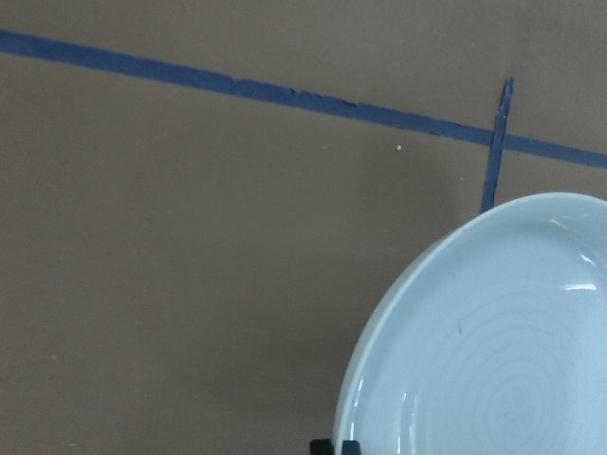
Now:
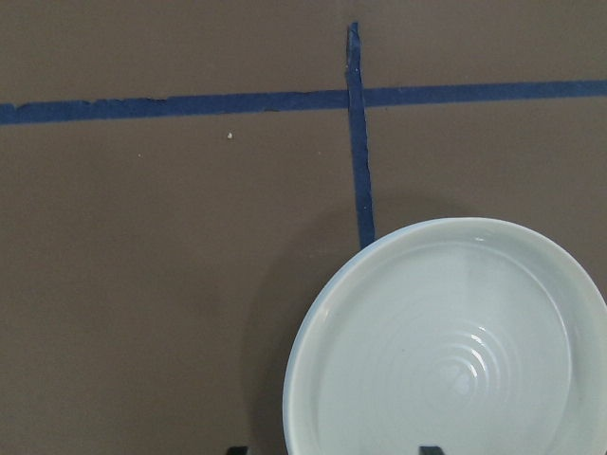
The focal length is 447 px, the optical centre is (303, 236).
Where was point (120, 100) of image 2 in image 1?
[320, 96]
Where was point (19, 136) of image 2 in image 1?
[231, 106]
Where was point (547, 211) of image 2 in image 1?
out of view
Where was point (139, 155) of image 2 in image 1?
[324, 147]
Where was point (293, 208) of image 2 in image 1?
[432, 220]
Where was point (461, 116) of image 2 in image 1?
[569, 174]
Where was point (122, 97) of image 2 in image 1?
[323, 93]
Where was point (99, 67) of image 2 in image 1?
[309, 62]
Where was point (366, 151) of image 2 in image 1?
[496, 186]
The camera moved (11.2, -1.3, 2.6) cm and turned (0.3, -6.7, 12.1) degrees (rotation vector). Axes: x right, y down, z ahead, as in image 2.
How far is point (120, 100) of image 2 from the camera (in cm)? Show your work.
Same point in image 1: (320, 96)
Lens distortion: small
Corrected for the turn = (320, 96) rotated by (-0.3, 6.7, -12.1) degrees = (343, 92)
Disparity in x = 343 - 120 = 223 px
Pixels from centre = 343 - 303 = 40 px
Depth = (focal length · move right - pixels from centre · move ahead) / disparity = (447 · 11.2 - 40 · 2.6) / 223 = (5006.4 - 104) / 223 = 4902.4 / 223 = 22.0 cm
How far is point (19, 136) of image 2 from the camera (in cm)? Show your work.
Same point in image 1: (231, 106)
Lens distortion: small
Corrected for the turn = (231, 106) rotated by (-0.3, 6.7, -12.1) degrees = (259, 123)
Disparity in x = 259 - 19 = 240 px
Pixels from centre = 259 - 303 = -44 px
Depth = (focal length · move right - pixels from centre · move ahead) / disparity = (447 · 11.2 - (-44) · 2.6) / 240 = (5006.4 - (-114.4)) / 240 = 5120.8 / 240 = 21.3 cm
